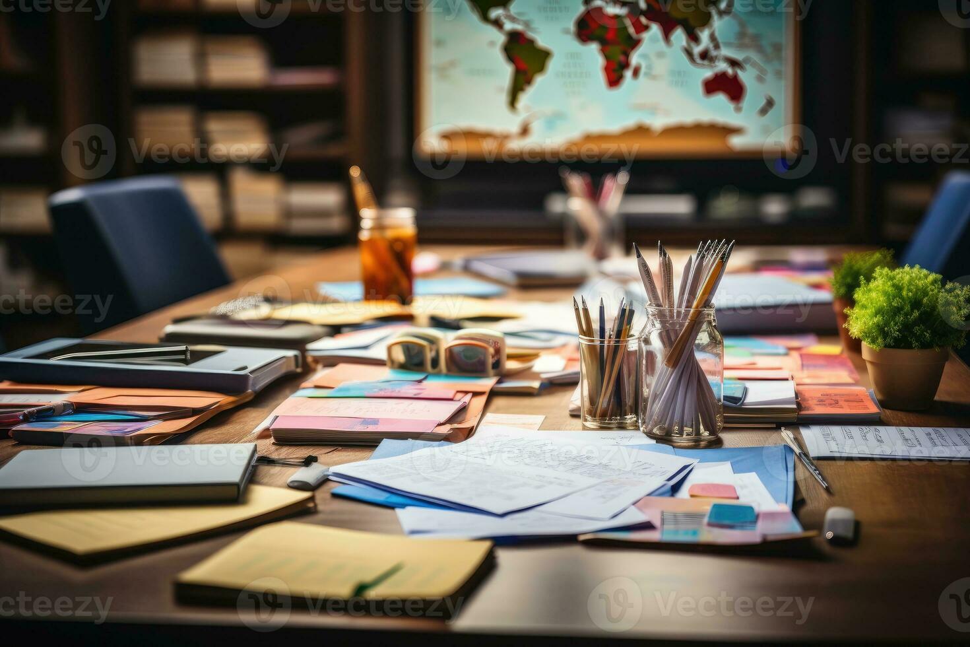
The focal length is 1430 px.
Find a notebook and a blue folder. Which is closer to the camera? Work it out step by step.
Notebook: pixel (338, 568), depth ≈ 103.7 cm
Blue folder: pixel (739, 460), depth ≈ 124.4 cm
Compare the depths: 103.7 < 124.4
Closer: notebook
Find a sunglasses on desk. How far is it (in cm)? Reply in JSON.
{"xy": [448, 352], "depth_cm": 154.3}
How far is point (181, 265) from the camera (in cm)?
227.1
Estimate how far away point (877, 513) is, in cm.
113.7
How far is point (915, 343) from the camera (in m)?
1.384
